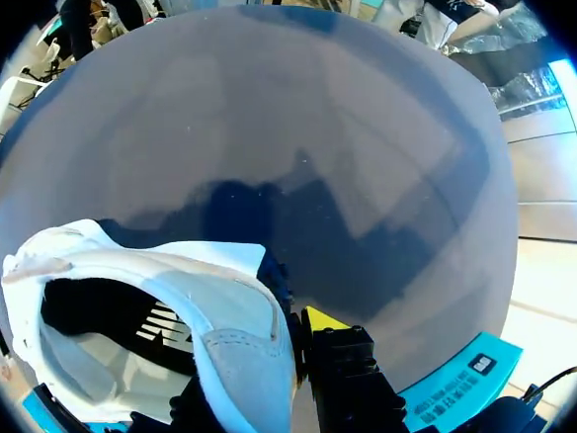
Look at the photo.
Input: Would you say the point at (276, 88) sits under 100 millimetres away from the camera?
Output: No
Input: Find the distance between the point at (331, 137) and the camera. No need to be exact.
Output: Roughly 200 millimetres
Input: I'd like the distance from the camera to the point at (360, 112). No need to be exact.
Output: Roughly 208 millimetres
Input: Work out how far the point at (161, 83) is from the camera's viewpoint. No need to be exact.
Output: Roughly 167 millimetres
